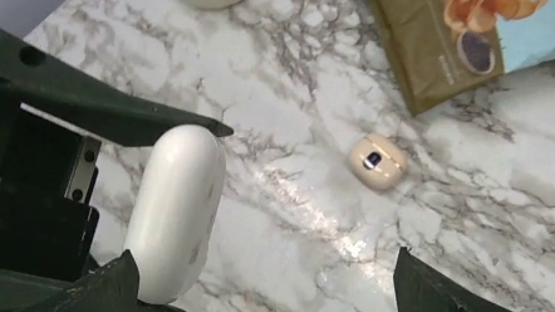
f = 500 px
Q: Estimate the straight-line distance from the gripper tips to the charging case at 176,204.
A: 4.3 cm
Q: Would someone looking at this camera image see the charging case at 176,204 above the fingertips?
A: yes
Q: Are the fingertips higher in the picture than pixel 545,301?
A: yes
